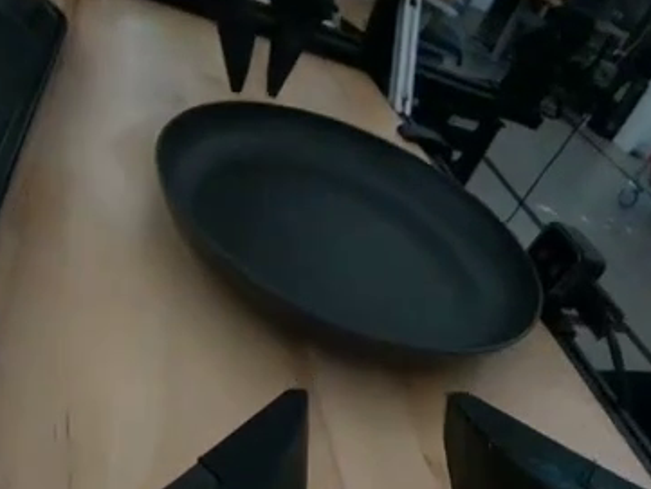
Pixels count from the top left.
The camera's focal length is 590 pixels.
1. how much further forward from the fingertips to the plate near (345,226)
~0.303m.
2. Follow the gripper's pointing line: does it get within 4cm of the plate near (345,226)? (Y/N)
Y.
